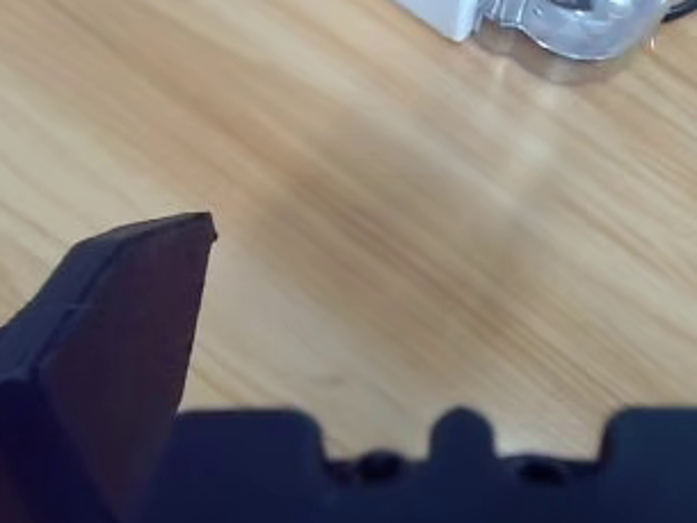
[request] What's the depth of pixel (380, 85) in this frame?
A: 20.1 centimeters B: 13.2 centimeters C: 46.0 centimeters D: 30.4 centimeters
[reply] D: 30.4 centimeters
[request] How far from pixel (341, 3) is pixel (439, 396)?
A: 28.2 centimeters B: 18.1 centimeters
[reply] B: 18.1 centimeters
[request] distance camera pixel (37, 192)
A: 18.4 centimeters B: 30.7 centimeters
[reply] B: 30.7 centimeters
